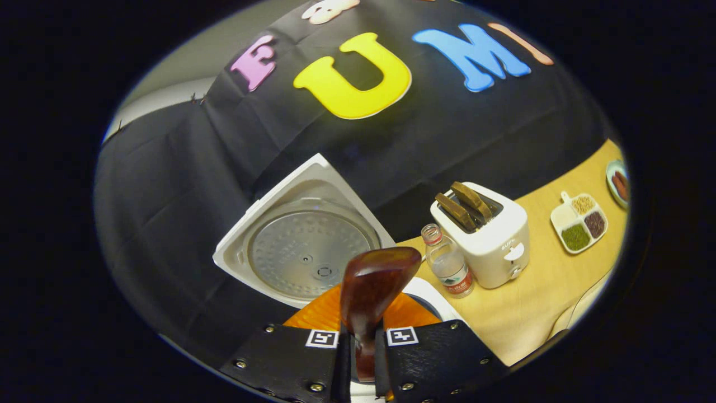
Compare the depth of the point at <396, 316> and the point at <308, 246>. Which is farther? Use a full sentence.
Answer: For the point at <396, 316> versus the point at <308, 246>, the deeper object is the point at <308, 246>.
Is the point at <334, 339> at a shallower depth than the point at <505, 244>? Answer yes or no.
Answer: yes
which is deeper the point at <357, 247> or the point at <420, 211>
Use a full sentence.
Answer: Of the pair the point at <357, 247> and the point at <420, 211>, the one farther out is the point at <420, 211>.
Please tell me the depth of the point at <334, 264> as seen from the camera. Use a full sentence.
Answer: From the viewpoint of this photo, the point at <334, 264> is 232mm away.
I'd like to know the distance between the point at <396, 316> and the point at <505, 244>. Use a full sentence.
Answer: The distance from the point at <396, 316> to the point at <505, 244> is 206mm.
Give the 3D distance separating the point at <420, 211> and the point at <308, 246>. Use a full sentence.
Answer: The real-world distance between the point at <420, 211> and the point at <308, 246> is approximately 431mm.
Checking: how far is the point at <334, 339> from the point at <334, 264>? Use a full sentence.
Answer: The actual distance between the point at <334, 339> and the point at <334, 264> is close to 175mm.
